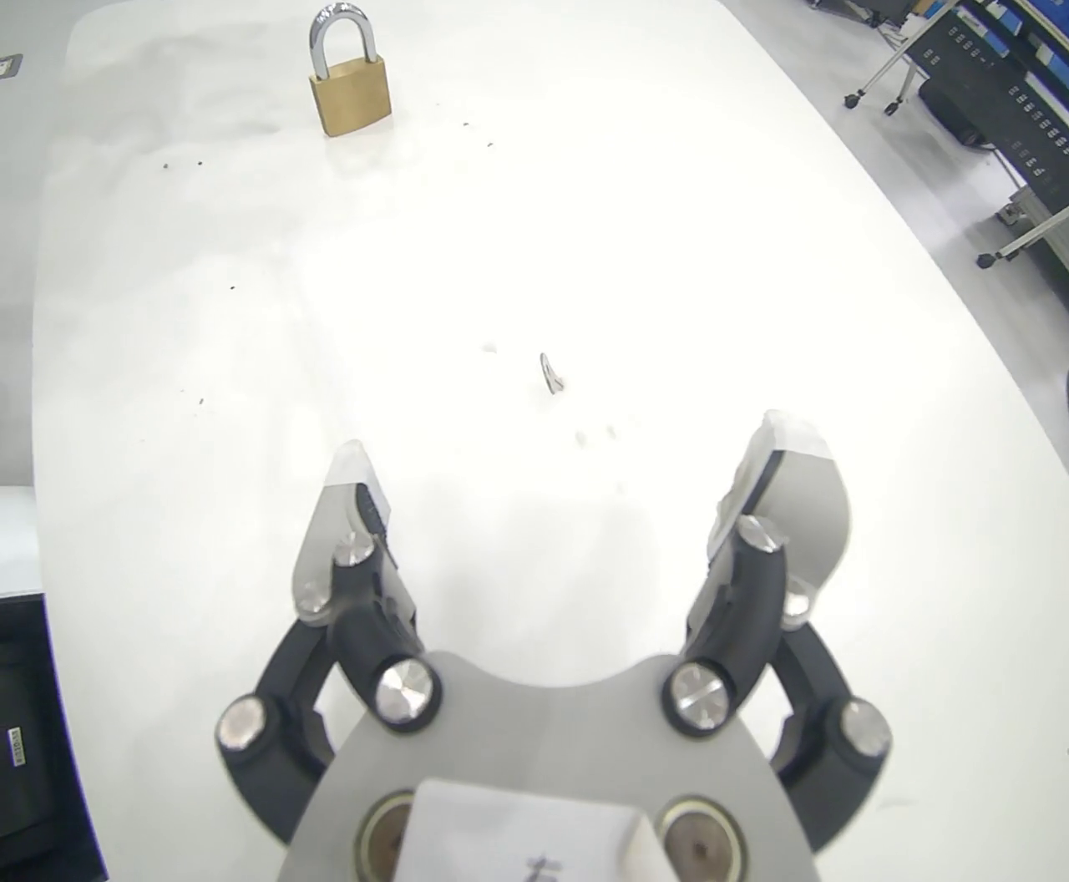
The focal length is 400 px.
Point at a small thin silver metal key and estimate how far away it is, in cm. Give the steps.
Position in the image: (552, 374)
Edges: (541, 352), (559, 392)
Span in pixels = sqrt((559 - 541)^2 + (392 - 352)^2) = 44 px
Actual span: about 2.3 cm
Distance = focal length * actual span / span in pixels = 400 * 2.3 / 44 = 20.9 cm
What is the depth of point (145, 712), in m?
0.130
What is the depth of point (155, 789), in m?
0.122
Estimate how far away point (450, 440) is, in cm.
18.4
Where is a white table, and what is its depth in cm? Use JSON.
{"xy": [670, 210], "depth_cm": 27.1}
